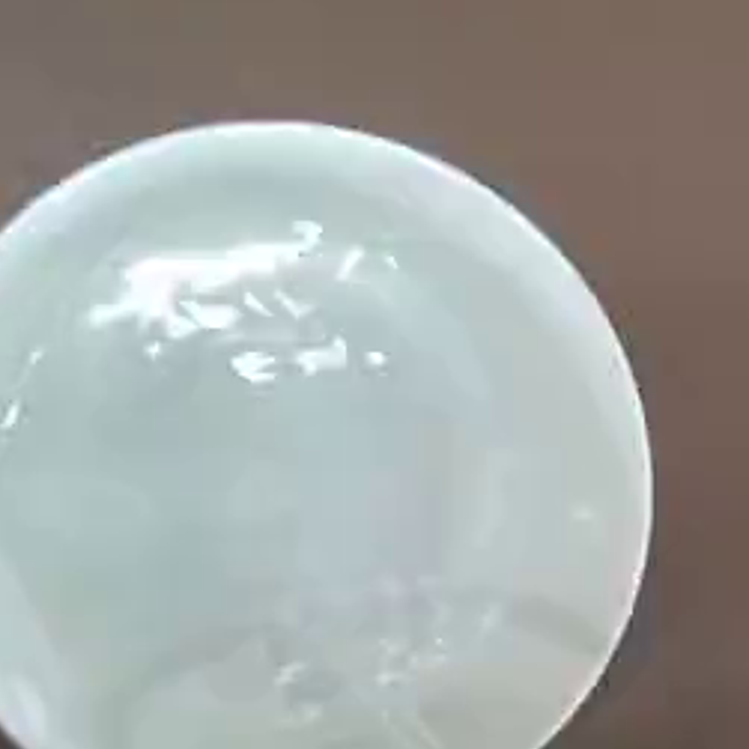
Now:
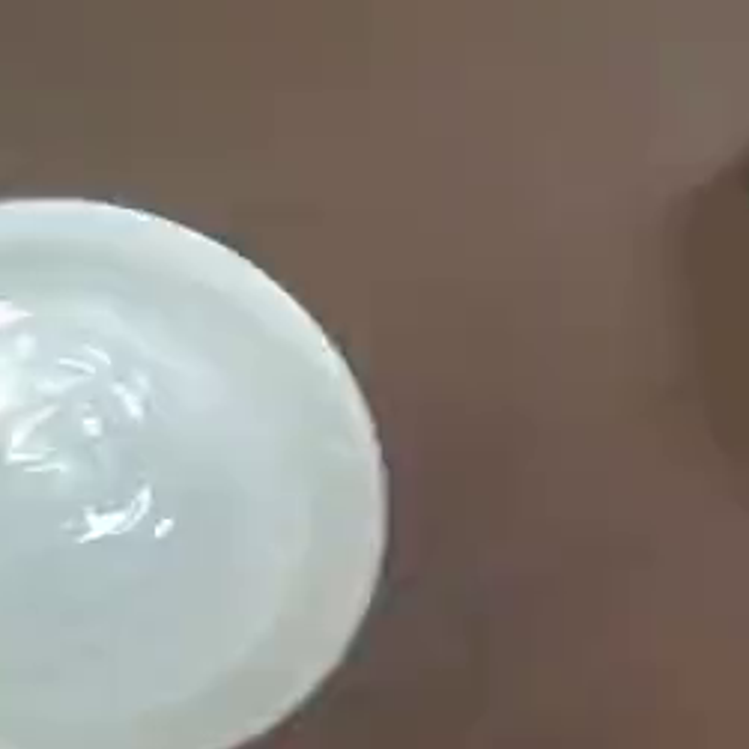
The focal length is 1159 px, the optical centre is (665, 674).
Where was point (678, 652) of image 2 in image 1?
out of view
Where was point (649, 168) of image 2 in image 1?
out of view
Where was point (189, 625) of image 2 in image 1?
[374, 660]
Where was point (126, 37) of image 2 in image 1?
out of view
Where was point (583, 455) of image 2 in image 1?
out of view
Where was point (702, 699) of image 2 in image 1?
out of view
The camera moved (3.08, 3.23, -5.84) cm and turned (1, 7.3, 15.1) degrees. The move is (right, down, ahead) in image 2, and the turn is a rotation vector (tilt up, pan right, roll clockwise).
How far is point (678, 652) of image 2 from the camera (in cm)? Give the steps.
Same point in image 1: out of view, so can't triangulate
Depth ≈ 39.0 cm
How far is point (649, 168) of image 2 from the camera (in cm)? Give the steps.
Same point in image 1: out of view, so can't triangulate
Depth ≈ 36.1 cm
